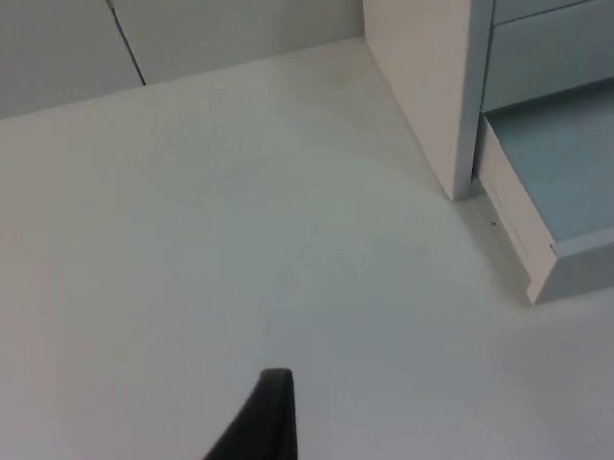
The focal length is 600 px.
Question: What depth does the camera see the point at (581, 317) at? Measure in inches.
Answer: 18.1 in

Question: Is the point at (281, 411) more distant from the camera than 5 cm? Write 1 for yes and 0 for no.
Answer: 1

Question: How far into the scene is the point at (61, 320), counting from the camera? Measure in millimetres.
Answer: 520 mm

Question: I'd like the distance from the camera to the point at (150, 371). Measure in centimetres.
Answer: 47.8 cm

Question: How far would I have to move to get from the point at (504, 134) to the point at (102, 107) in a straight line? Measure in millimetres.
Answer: 440 mm

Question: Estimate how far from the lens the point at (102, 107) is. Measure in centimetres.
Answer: 69.6 cm

